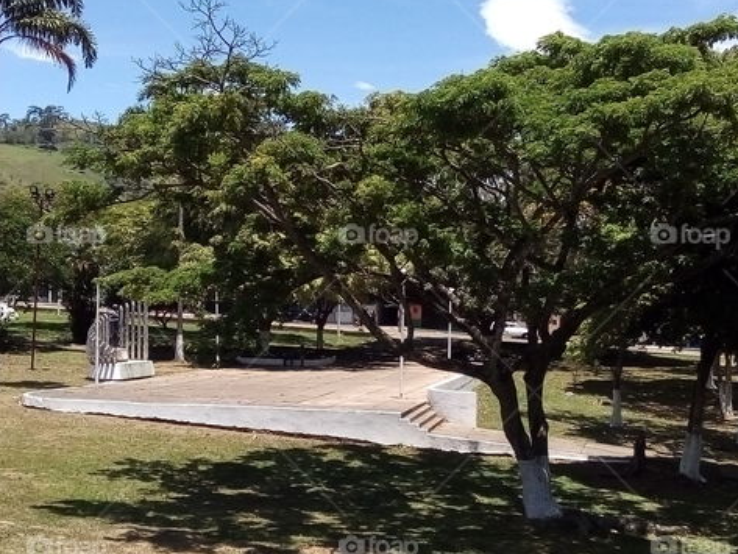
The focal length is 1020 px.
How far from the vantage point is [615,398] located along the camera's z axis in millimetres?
25101

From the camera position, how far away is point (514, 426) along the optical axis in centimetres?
1332

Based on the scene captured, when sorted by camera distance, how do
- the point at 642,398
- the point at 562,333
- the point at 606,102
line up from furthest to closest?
1. the point at 642,398
2. the point at 562,333
3. the point at 606,102

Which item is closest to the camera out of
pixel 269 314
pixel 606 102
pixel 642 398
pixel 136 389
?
pixel 606 102

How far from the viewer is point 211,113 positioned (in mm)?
11327

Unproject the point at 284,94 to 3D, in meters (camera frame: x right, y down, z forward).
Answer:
(-0.98, -2.10, 11.97)

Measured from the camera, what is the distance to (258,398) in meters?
23.4

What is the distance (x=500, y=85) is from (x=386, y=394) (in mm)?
14812

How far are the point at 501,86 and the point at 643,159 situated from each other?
6.94 ft

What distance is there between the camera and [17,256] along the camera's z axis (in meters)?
32.9

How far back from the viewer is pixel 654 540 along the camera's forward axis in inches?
514

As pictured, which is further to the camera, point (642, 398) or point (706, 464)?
point (642, 398)

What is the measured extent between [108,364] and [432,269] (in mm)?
15064

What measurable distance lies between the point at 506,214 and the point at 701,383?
676 centimetres

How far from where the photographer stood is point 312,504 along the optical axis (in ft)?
46.5

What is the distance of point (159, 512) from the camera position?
42.7 ft

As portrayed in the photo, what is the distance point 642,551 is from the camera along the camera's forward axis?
1258 cm

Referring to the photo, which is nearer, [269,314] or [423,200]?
[423,200]

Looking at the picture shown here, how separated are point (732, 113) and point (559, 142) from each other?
1797 millimetres

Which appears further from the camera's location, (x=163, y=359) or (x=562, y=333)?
(x=163, y=359)

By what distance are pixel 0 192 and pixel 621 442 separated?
24612 millimetres

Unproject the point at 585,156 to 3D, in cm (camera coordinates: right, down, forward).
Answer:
(243, -134, 1162)

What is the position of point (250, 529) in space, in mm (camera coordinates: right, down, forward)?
(-1460, 3113, 12442)
